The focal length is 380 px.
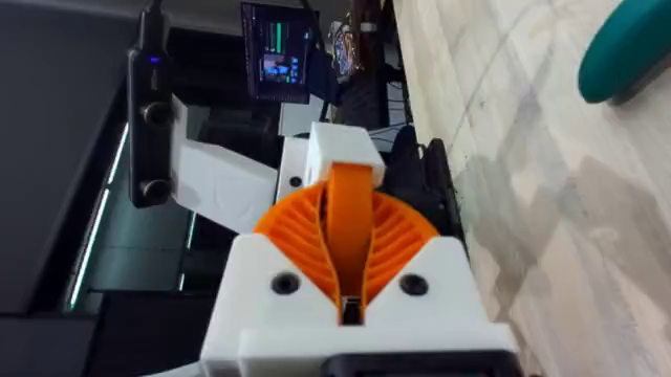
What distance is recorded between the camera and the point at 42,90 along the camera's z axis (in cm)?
241.7

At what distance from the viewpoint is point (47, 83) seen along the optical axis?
2.452m

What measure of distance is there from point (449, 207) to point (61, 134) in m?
2.646

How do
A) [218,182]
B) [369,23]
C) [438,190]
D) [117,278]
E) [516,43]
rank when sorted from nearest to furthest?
[218,182]
[516,43]
[438,190]
[369,23]
[117,278]

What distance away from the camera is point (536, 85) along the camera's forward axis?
12.24 inches

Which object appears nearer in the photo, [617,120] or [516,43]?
[617,120]

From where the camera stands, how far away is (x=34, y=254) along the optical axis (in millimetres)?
1932

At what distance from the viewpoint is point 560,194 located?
27.0 centimetres

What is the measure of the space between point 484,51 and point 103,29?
125.99 inches

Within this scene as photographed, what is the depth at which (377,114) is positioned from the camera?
0.930 meters

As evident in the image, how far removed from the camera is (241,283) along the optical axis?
0.110m

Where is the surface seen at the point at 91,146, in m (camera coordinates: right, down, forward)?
(-1.517, -0.227, 2.340)

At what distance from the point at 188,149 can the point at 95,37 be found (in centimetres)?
312.6

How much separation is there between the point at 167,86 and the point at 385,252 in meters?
0.222

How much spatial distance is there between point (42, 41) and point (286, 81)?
1.698m

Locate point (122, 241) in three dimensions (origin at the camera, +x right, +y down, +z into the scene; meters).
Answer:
(-2.048, 0.550, 3.603)

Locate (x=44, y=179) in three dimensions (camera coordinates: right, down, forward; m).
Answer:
(-1.660, -0.020, 2.151)

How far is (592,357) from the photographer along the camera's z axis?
0.751ft

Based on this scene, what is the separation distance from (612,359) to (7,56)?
131.04 inches

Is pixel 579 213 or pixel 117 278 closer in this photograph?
pixel 579 213

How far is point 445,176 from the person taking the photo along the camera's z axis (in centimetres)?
44.8

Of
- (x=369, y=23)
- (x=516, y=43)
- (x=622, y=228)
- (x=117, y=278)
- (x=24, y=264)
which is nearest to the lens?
(x=622, y=228)

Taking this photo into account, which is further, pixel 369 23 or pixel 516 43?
pixel 369 23
